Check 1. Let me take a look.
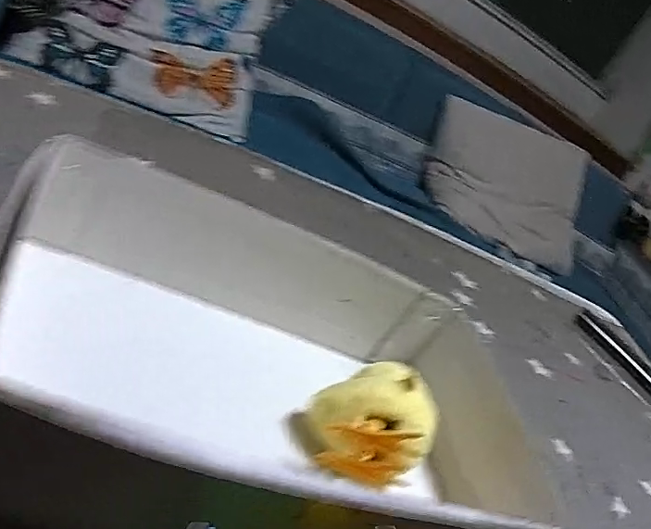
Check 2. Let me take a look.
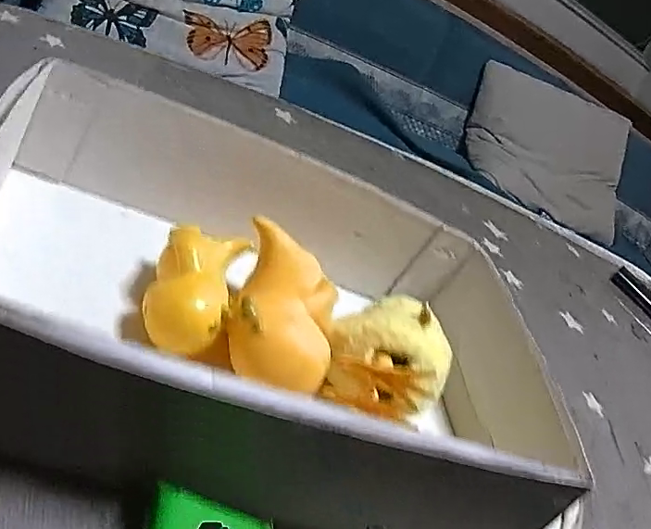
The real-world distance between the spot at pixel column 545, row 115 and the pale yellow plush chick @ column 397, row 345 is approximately 1.97 m.
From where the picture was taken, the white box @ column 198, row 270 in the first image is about 0.40 m away.
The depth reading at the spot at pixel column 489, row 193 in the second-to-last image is 2.18 m.
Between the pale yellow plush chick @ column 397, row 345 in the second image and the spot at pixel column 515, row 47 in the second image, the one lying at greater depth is the spot at pixel column 515, row 47 in the second image.
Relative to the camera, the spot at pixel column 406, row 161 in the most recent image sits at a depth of 0.70 m.
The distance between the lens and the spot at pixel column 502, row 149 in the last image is 2.10 m.
